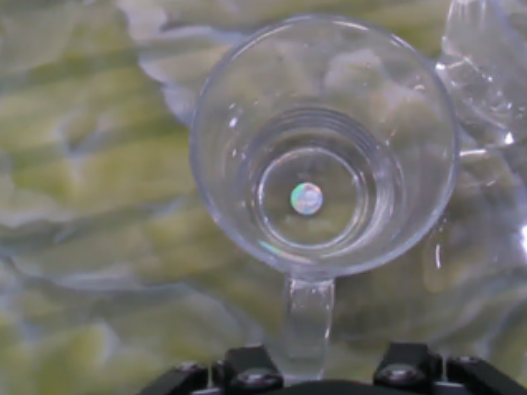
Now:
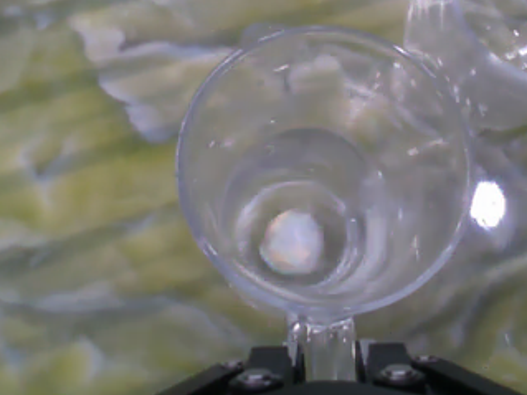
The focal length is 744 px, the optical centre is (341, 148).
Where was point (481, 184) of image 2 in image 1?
[519, 195]
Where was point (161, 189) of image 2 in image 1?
[190, 173]
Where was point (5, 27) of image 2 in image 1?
[52, 0]
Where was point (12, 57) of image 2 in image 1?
[56, 31]
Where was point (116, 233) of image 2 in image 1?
[142, 214]
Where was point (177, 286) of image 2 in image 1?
[199, 273]
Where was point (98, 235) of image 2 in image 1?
[124, 215]
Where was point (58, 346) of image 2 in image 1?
[76, 322]
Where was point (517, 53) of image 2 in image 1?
out of view
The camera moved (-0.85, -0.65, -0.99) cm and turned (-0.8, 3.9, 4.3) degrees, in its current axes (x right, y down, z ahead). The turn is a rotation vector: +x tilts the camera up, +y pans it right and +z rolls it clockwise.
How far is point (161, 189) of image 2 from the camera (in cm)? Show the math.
Match in image 1: (190, 173)
Lens distortion: small
With the camera's turn undone = (190, 173) rotated by (0.8, -3.9, -4.3) degrees = (139, 176)
Parallax in x = 139 - 161 = -22 px
Pixels from centre = 139 - 341 = -202 px
Depth = (focal length × move right - pixels from centre × move ahead) / parallax = (744 × (-0.85) - (-202) × (-0.99)) / (-22) = (-632.4 - 199.98) / (-22) = -832.38 / (-22) = 37.8 cm
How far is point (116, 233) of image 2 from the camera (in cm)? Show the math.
Match in image 1: (142, 214)
Lens distortion: small
With the camera's turn undone = (142, 214) rotated by (0.8, -3.9, -4.3) degrees = (92, 222)
Parallax in x = 92 - 116 = -24 px
Pixels from centre = 92 - 341 = -249 px
Depth = (focal length × move right - pixels from centre × move ahead) / parallax = (744 × (-0.85) - (-249) × (-0.99)) / (-24) = (-632.4 - 246.51) / (-24) = -878.91 / (-24) = 36.6 cm
